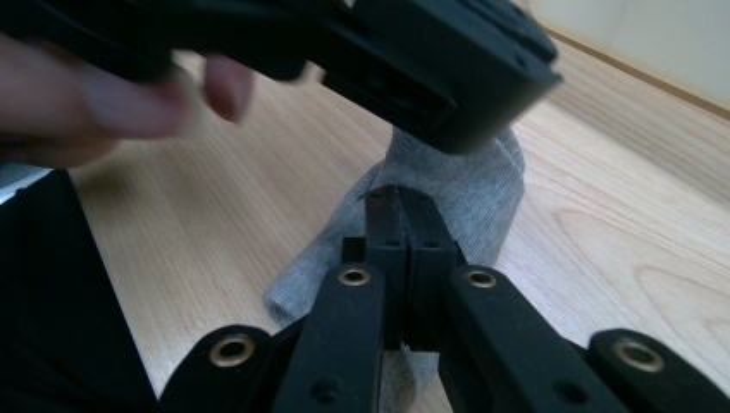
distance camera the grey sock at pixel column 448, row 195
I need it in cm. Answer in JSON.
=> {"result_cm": 11.0}
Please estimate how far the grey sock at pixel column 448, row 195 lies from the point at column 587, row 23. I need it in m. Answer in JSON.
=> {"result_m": 0.126}
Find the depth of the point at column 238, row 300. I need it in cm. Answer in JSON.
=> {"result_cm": 12.4}
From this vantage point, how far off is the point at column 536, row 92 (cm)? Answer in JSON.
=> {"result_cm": 6.9}
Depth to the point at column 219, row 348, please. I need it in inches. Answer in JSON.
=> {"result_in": 2.2}
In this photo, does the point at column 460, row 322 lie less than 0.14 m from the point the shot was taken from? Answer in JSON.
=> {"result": true}
